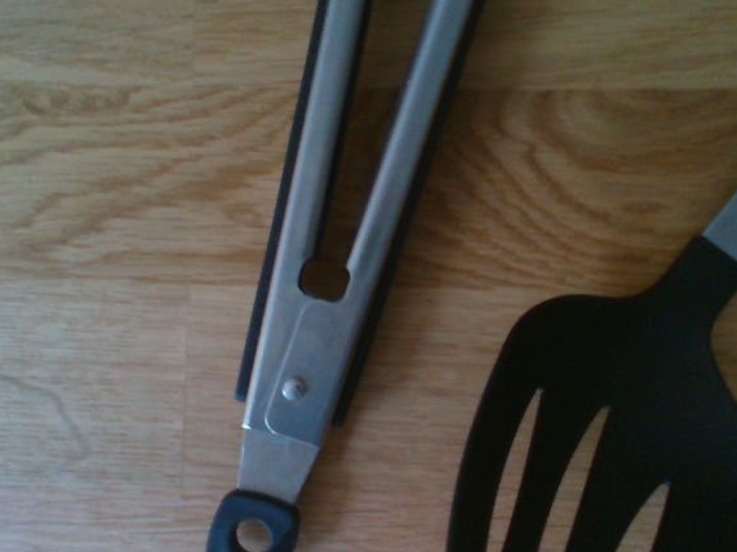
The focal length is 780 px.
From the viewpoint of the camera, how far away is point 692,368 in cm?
19.9

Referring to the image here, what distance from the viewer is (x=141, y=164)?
20.3cm

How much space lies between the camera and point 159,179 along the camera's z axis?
0.203 meters

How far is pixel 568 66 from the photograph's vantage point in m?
0.196

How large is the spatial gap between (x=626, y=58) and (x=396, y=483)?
0.402ft

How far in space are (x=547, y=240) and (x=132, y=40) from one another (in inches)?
4.64

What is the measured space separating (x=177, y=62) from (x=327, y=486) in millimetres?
116

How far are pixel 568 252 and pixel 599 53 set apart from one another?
1.98 inches

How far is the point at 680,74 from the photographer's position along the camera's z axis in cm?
19.6

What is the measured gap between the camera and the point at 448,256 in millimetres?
200

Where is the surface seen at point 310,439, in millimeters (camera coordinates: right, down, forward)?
(-14, 40, 192)

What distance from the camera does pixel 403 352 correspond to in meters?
0.202

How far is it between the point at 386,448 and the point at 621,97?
0.107 meters

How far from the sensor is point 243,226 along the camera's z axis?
0.204 metres

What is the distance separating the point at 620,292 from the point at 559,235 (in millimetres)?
21

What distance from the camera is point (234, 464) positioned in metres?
0.207

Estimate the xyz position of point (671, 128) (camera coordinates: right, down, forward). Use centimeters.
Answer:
(7.6, -3.7, 19.7)

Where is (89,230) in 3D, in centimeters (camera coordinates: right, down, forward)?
(-7.2, -1.2, 20.4)
